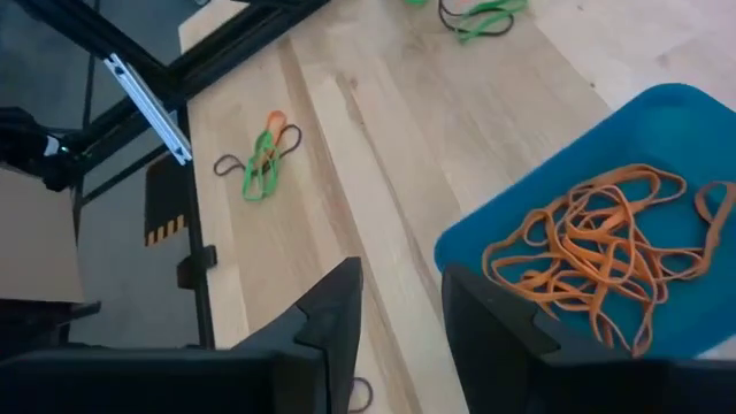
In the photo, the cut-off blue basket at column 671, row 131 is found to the right of the gripper.
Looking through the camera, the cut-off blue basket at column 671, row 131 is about 0.246 metres away.
